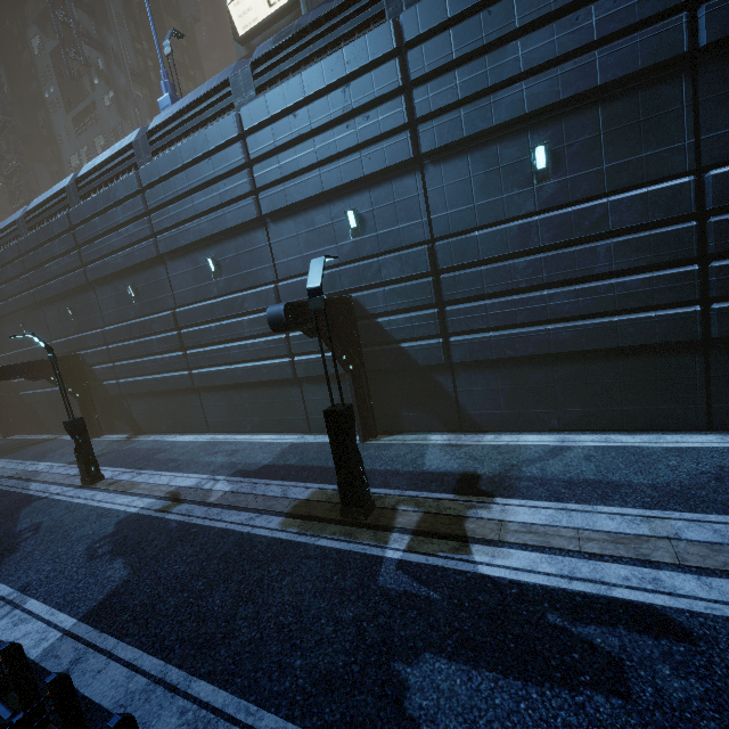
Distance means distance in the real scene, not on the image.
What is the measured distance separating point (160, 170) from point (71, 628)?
1542 cm

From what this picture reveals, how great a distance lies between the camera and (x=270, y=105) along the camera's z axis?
39.2ft

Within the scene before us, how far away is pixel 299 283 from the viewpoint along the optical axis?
13.0 metres

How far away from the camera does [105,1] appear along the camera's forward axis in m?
32.9

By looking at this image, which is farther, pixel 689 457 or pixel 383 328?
pixel 383 328

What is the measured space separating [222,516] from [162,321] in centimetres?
1119

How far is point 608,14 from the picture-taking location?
7.88m

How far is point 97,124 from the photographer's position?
121 ft

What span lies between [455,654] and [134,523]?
888 centimetres

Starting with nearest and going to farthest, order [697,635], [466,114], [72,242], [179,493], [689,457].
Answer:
1. [697,635]
2. [689,457]
3. [466,114]
4. [179,493]
5. [72,242]

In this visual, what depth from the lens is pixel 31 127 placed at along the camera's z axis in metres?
40.8

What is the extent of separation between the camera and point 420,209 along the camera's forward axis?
35.2ft

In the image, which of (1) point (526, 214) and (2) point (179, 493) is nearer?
(1) point (526, 214)

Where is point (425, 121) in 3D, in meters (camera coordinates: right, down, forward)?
(1.70, -6.77, 10.15)

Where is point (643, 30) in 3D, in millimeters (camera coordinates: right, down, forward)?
(5910, -7094, 7734)

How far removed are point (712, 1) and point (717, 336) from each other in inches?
264

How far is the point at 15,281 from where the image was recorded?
2222 cm

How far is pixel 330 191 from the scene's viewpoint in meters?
11.8

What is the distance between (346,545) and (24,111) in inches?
2330

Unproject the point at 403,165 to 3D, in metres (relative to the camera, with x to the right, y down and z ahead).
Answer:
(1.15, -5.79, 10.62)

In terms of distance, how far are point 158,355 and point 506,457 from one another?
16.1m

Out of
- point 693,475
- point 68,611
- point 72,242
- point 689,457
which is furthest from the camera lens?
point 72,242
